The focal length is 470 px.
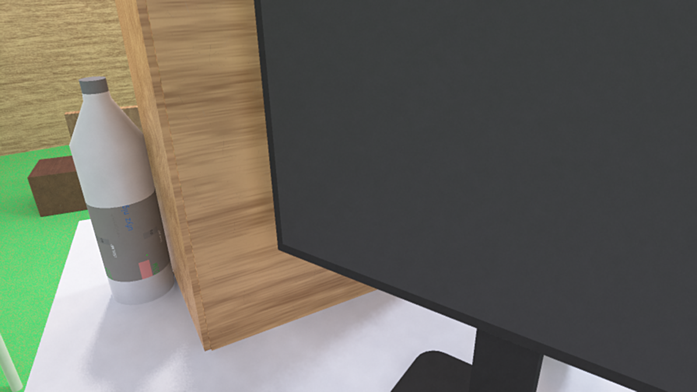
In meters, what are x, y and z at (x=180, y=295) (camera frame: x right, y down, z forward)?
(-0.247, 0.147, 0.682)

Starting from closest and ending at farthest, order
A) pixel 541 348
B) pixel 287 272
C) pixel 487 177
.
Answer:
pixel 487 177 → pixel 541 348 → pixel 287 272

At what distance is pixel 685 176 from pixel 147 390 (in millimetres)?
546

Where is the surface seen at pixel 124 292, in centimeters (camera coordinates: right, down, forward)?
(-31.7, 13.7, 65.7)

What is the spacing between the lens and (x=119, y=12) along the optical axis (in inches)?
22.11

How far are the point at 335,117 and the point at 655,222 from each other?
0.251 m

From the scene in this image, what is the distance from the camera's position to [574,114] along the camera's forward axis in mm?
298

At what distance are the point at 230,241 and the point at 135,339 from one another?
20.2cm

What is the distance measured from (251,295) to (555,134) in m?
0.409

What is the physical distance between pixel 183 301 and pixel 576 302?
1.730 feet

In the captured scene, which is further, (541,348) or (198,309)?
(198,309)

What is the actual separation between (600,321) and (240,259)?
37.8 centimetres

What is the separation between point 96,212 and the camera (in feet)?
1.985

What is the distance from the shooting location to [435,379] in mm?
518

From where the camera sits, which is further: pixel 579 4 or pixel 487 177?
pixel 487 177

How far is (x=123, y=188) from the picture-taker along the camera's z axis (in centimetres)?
59.6

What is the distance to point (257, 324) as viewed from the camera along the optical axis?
1.968 ft

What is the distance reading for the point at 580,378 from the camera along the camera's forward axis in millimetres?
529

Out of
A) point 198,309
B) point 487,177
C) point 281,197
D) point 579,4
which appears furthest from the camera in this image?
point 198,309

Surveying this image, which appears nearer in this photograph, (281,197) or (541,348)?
(541,348)

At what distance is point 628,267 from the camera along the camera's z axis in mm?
312

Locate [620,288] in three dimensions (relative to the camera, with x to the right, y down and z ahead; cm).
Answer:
(18.7, 6.4, 32.0)

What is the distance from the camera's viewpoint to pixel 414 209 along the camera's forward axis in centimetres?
39.8
